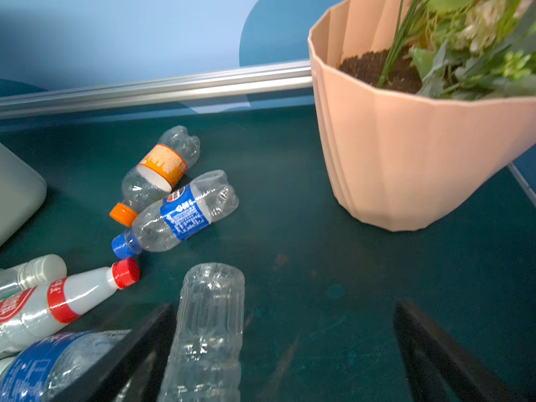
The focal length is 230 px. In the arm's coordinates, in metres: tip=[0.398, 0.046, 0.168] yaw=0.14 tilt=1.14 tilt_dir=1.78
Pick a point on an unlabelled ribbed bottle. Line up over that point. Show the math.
Unlabelled ribbed bottle: at (210, 331)
Where the gripper would land: (300, 348)
Offset right in the image ≈ -0.070 m
Offset up in the image ≈ 0.009 m
Image right, in the arm's axes = (cos(yaw), sin(yaw)) = (cos(0.14), sin(0.14)) = (0.990, 0.140)
Image up, in the arm's axes = (-sin(yaw), cos(yaw)) = (-0.140, 0.990)
Move = offset right * image right + offset up * image up = -0.070 * (0.990, 0.140) + 0.009 * (-0.140, 0.990) = (-0.071, -0.001) m
New position = tip + move = (0.398, 0.046) + (-0.071, -0.001) = (0.327, 0.045) m
Distance to move = sqrt((-0.071)^2 + (-0.001)^2) = 0.071 m
Lined up already (within 0.02 m)? 0.071 >= 0.02, so no
